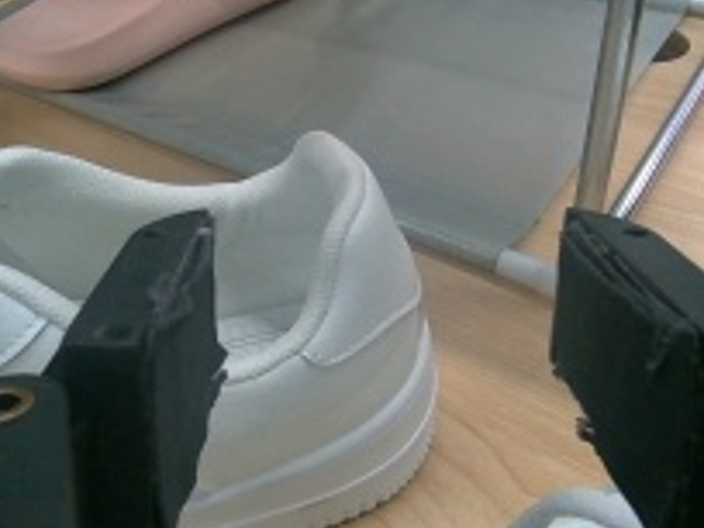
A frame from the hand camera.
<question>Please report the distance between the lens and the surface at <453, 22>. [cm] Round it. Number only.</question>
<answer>45</answer>
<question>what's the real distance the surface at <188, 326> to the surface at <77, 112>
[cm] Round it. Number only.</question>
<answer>37</answer>
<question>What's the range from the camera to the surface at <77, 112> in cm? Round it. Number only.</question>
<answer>41</answer>
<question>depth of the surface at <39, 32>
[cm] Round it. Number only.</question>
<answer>41</answer>
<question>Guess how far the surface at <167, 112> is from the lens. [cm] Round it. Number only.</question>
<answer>40</answer>
